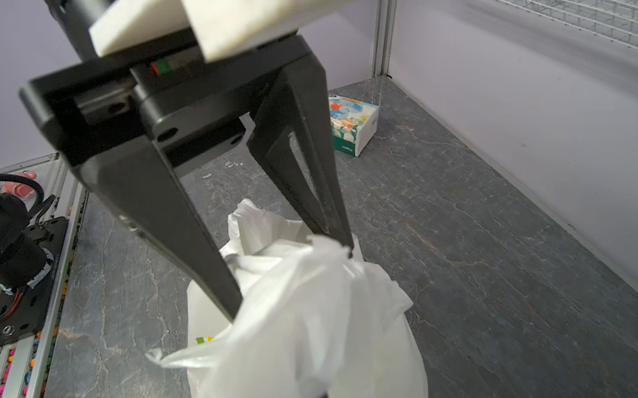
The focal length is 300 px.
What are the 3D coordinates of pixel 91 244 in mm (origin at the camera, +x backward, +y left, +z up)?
(-469, 380, -71)

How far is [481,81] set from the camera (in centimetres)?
55.5

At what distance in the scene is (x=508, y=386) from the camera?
0.347 meters

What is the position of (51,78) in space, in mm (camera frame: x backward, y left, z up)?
(-77, 77, 33)

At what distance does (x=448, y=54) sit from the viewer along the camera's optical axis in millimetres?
601

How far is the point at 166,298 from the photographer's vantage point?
0.409 metres

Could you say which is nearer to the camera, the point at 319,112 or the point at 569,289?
the point at 319,112

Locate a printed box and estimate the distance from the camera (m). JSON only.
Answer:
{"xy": [352, 123], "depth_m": 0.551}

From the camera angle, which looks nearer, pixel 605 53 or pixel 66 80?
pixel 66 80

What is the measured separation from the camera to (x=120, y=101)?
0.302 feet

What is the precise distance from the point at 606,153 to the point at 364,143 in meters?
0.325

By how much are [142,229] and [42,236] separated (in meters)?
0.553

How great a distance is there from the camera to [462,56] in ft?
1.875

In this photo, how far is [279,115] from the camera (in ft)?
0.448

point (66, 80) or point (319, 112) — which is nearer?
point (66, 80)

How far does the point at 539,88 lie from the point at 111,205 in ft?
1.852

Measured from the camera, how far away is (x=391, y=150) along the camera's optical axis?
0.588 meters

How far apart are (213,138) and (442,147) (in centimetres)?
52.9
